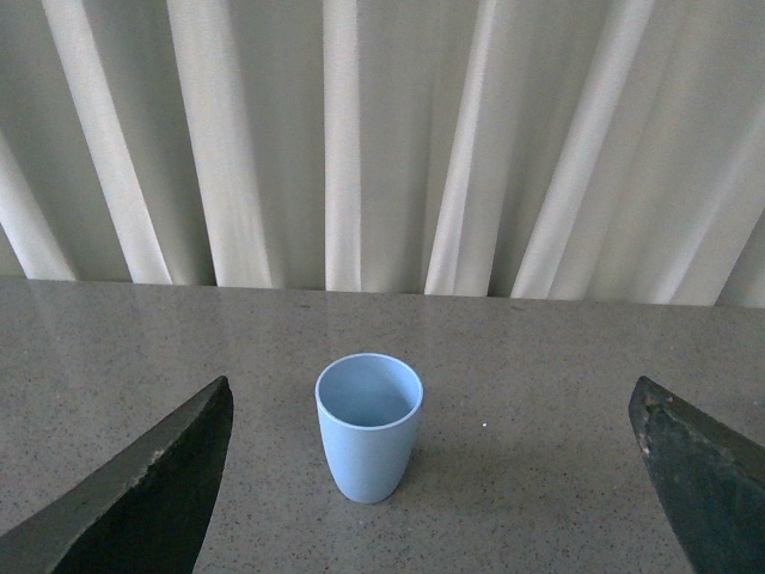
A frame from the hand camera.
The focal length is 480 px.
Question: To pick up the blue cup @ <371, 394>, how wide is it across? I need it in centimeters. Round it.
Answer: Approximately 7 centimeters.

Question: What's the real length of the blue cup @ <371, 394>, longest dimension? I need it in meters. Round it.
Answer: I'd put the blue cup @ <371, 394> at 0.12 meters.

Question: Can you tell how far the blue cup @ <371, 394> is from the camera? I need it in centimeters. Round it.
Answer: It's roughly 39 centimeters from the lens.

